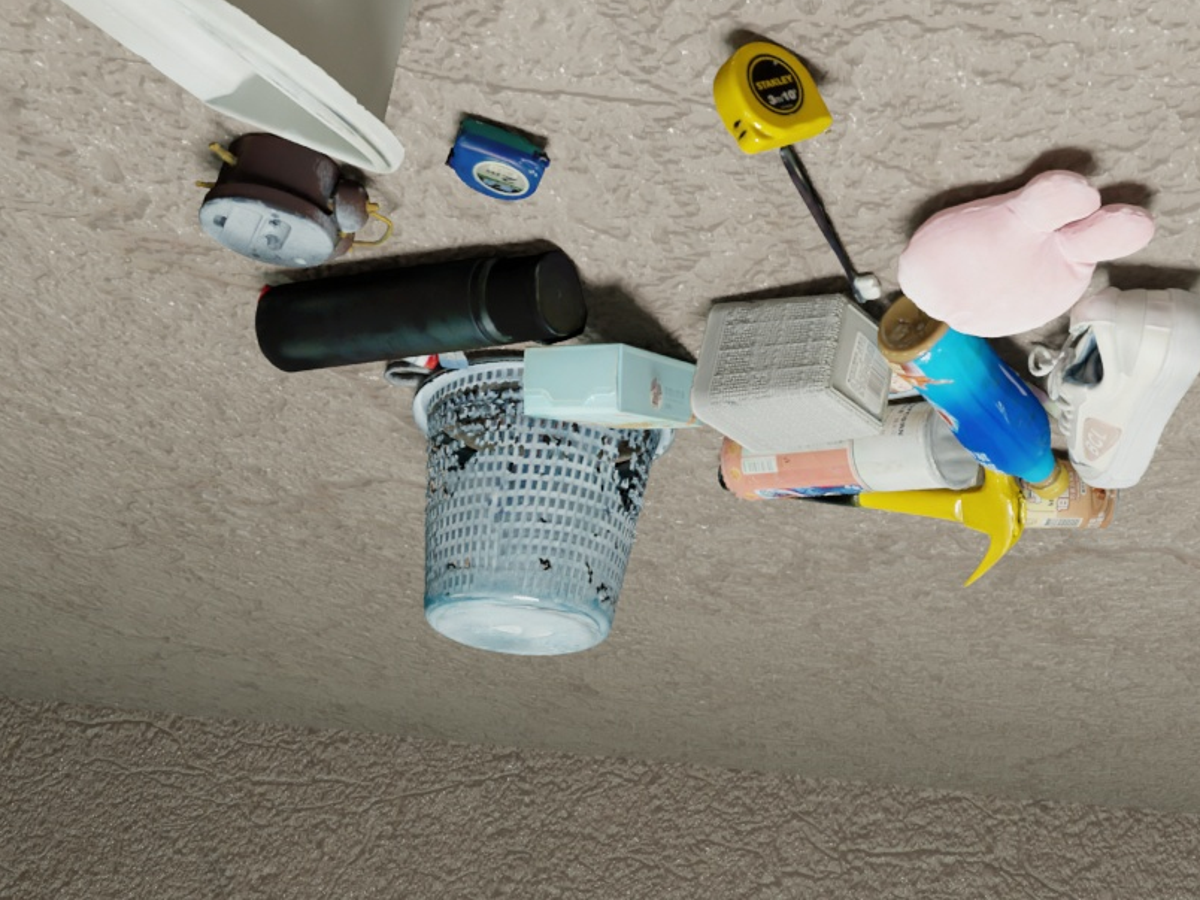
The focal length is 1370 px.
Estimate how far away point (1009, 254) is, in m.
0.808
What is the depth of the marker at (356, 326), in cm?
108.3
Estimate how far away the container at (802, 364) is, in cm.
96.3
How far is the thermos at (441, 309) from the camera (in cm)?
99.1
